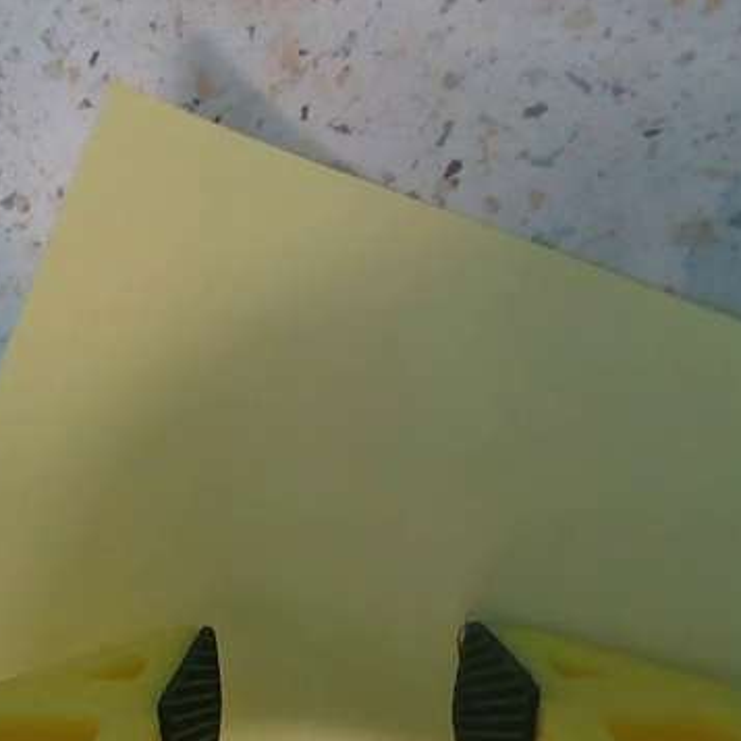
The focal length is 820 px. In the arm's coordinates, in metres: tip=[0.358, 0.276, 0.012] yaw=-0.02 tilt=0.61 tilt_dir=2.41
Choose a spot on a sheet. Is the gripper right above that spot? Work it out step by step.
Sheet: pixel (436, 443)
Spot straight below the gripper: (366, 652)
Gap right in the picture: about 0.009 m
Gap up in the picture: about 0.026 m
Picture right, in the arm's axes = (cos(yaw), sin(yaw)) = (cos(-0.02), sin(-0.02)) = (1.000, -0.020)
Picture up, in the arm's axes = (-sin(yaw), cos(yaw)) = (0.020, 1.000)
Move = gap right * picture right + gap up * picture up = 0.009 * (1.000, -0.020) + 0.026 * (0.020, 1.000) = (0.010, 0.026) m
New position = tip + move = (0.358, 0.276) + (0.010, 0.026) = (0.368, 0.302) m
Length of the move = sqrt(0.010^2 + 0.026^2) = 0.028 m
Lined up (within 0.02 m)? 0.028 >= 0.02, so no
